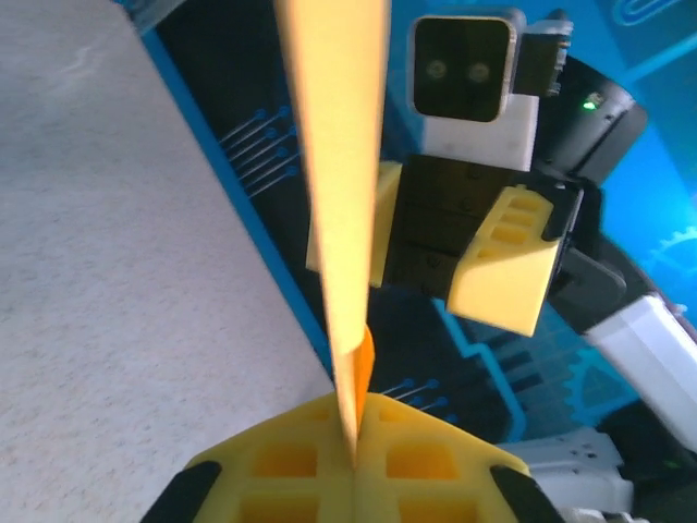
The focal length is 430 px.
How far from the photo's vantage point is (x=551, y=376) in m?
0.644

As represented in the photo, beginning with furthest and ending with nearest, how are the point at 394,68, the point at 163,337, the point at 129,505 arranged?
1. the point at 394,68
2. the point at 163,337
3. the point at 129,505

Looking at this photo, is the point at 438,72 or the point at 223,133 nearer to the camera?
the point at 438,72

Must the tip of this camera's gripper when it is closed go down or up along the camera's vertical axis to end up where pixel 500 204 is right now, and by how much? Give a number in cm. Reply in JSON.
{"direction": "up", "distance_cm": 5.5}

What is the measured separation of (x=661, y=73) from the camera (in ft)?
1.524

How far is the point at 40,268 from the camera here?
0.348m

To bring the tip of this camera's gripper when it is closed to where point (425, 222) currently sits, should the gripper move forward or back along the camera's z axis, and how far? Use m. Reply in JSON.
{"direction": "forward", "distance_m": 0.111}

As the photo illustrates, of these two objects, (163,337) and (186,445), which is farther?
(163,337)

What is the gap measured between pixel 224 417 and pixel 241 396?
0.041 metres

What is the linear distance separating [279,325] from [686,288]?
1.723ft

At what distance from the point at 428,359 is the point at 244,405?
1.160 feet

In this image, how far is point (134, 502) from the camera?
327 mm

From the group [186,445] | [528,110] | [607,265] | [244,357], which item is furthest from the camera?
[244,357]

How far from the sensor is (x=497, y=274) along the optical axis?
0.131 metres

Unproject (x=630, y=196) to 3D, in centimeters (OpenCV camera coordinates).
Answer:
(32.8, -7.5, 48.9)

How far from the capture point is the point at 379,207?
17.0cm

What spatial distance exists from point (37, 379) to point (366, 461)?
0.341 meters

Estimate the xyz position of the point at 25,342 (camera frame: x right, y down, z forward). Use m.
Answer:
(-0.240, 0.061, 0.312)

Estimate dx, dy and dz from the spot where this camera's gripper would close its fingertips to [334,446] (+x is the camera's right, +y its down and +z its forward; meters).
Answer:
(-0.003, -0.005, -0.026)

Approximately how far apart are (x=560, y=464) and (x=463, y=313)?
1.098 ft

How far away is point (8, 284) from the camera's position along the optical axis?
1.050 ft

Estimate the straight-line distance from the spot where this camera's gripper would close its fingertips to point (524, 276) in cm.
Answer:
7.4

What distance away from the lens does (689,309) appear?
1.612 feet

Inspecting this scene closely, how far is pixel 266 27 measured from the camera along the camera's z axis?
0.705 m

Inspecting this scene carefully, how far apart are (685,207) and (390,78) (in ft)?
1.435

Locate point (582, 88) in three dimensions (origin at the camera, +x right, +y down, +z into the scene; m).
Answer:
(0.125, -0.092, 0.225)
